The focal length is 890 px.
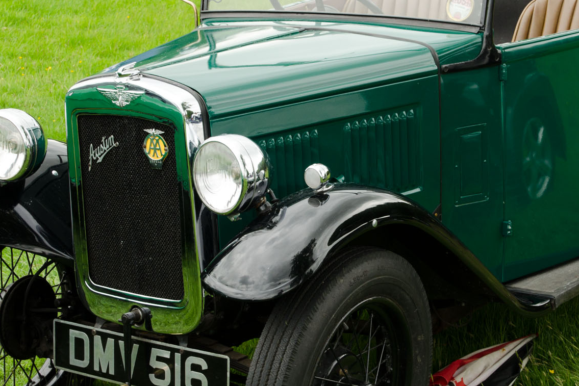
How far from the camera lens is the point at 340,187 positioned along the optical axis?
8.32 ft

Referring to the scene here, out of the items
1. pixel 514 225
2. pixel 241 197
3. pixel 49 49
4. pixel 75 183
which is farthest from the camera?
pixel 49 49

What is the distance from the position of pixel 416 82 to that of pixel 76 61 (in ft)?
20.0

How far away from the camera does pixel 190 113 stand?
249 cm

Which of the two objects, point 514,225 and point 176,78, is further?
point 514,225

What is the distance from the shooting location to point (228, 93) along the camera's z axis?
2.57 meters

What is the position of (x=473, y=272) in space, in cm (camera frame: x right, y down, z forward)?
(58, 25, 281)

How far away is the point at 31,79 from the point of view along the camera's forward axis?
7.85 metres

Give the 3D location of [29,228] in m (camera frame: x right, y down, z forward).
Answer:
(-0.82, 0.11, 2.89)

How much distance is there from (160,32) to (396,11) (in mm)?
6424

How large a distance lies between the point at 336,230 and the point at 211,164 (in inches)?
14.8

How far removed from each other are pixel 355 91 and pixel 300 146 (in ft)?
0.84

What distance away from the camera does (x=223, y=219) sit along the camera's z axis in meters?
2.56

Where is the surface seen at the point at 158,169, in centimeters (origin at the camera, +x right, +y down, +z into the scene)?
(-37, -7, 258)

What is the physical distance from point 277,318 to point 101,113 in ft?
2.70

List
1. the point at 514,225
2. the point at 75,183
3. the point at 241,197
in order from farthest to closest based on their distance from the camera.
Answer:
the point at 514,225
the point at 75,183
the point at 241,197

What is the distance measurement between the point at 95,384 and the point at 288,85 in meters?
1.50

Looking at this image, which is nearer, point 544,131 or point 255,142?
point 255,142

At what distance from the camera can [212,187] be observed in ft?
7.86

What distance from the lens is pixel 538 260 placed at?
11.2 ft

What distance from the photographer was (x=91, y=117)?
2.71 metres

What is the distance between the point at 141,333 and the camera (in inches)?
110

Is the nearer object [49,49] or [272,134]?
[272,134]
